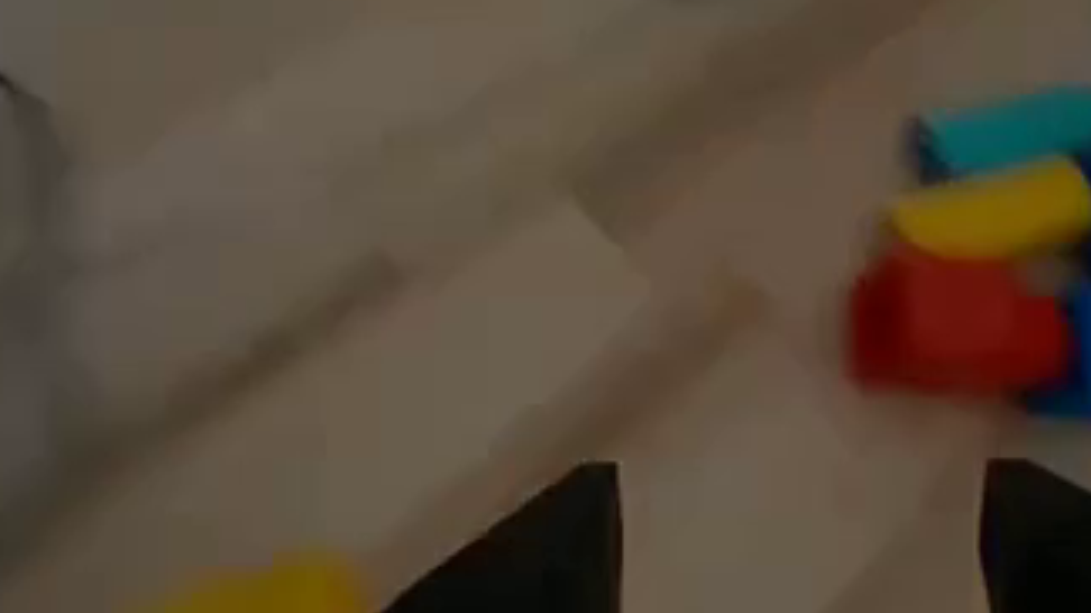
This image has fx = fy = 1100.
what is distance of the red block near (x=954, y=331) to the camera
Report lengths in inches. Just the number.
11.7
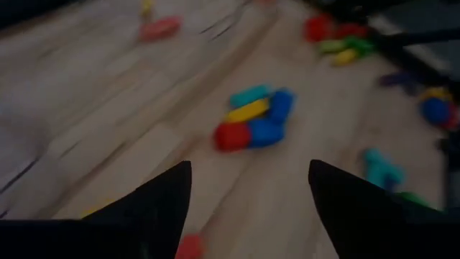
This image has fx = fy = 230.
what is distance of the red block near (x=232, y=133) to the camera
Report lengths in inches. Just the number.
12.7
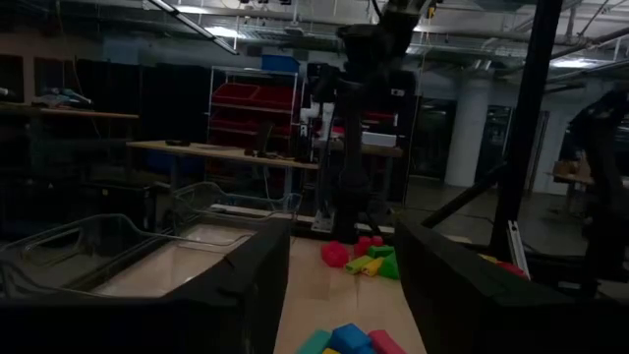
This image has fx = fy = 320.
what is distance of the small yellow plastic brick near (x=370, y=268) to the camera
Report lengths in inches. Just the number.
24.2
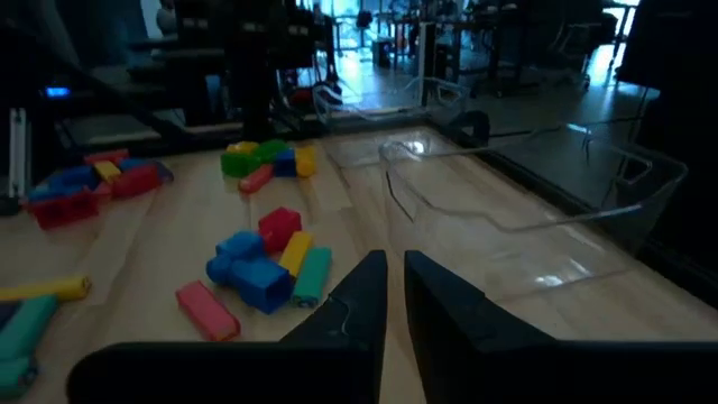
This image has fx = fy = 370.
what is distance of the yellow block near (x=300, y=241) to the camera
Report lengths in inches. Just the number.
15.6
